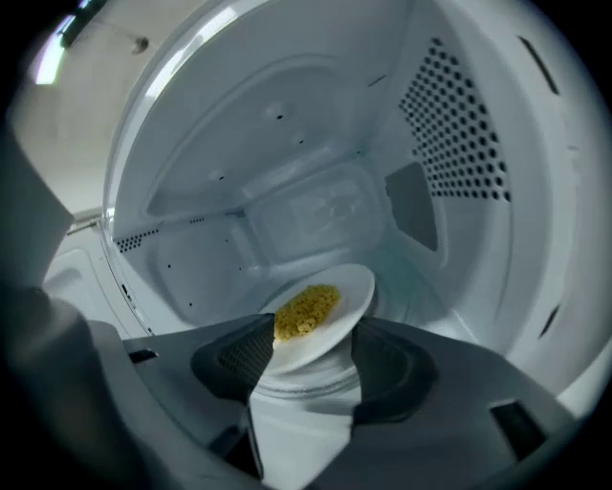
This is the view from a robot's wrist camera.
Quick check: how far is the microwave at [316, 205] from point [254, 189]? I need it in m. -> Around 0.131 metres
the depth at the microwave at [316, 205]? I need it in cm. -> Around 29.1 centimetres
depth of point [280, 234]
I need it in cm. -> Around 32.9 centimetres
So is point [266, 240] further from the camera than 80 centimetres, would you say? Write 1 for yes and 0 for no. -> 0
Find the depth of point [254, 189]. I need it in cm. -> Around 27.3 centimetres
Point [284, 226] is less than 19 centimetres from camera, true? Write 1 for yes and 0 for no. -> 0
